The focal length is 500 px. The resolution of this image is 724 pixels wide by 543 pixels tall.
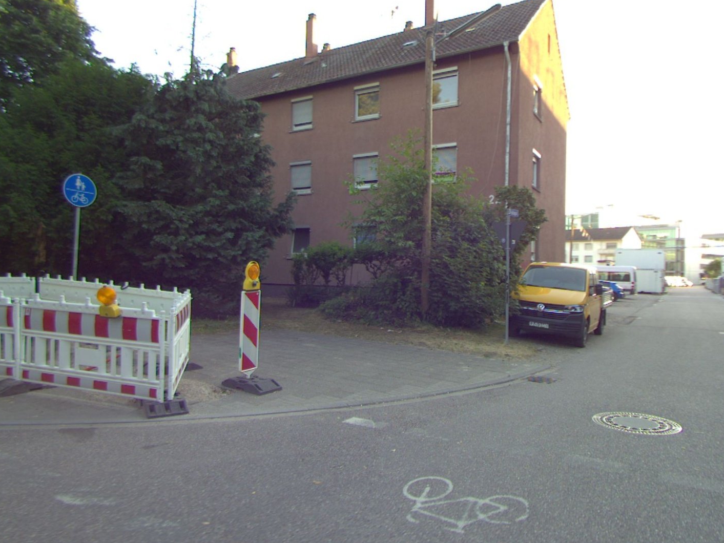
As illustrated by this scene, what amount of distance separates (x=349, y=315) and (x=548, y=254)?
12573 mm

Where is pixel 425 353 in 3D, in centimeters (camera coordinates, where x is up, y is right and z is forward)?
(-161, 130, 1027)

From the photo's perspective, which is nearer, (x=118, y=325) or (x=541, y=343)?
(x=118, y=325)

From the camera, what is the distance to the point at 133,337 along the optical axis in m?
5.66

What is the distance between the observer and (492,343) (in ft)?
38.2

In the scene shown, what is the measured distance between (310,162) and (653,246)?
2478 inches

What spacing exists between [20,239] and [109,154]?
294 centimetres

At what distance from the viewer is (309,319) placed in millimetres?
14043

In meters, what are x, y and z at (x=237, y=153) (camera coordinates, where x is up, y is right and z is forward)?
(2.94, -3.21, 13.12)

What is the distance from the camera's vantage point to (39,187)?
1200 centimetres

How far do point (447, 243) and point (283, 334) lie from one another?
4.41 m

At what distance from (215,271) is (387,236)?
446 cm

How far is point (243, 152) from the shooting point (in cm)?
1316

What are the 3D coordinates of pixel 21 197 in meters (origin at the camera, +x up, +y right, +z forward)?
(1.58, -7.57, 11.42)

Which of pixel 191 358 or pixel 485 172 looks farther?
pixel 485 172

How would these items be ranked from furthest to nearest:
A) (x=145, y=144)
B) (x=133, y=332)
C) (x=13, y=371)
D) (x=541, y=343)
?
(x=145, y=144)
(x=541, y=343)
(x=13, y=371)
(x=133, y=332)

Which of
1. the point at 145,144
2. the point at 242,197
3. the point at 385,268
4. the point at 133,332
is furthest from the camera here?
the point at 385,268

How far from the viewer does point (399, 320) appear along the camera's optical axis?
1302cm

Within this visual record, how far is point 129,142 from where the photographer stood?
13.1 metres

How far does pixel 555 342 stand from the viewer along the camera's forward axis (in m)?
12.8

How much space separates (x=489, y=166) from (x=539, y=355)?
29.6 ft

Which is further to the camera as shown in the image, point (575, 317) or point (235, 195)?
point (235, 195)

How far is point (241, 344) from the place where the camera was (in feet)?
22.2
